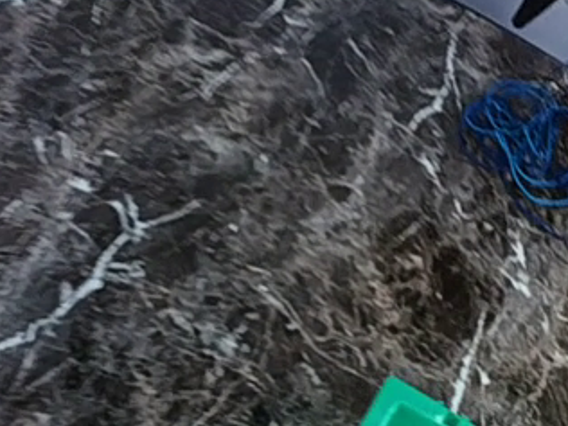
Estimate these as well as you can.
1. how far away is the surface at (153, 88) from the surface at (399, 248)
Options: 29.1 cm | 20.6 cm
20.6 cm
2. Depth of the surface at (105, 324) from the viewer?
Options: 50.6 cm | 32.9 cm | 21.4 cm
32.9 cm
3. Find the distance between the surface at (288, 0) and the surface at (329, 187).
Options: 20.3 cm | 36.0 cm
20.3 cm
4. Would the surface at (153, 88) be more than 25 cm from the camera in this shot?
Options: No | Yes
Yes
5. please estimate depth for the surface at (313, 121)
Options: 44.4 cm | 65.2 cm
44.4 cm
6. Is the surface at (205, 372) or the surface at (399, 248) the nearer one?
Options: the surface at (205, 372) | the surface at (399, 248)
the surface at (205, 372)
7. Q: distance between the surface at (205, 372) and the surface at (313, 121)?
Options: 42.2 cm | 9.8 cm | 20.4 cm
20.4 cm
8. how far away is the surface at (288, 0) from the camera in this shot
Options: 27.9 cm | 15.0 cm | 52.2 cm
52.2 cm
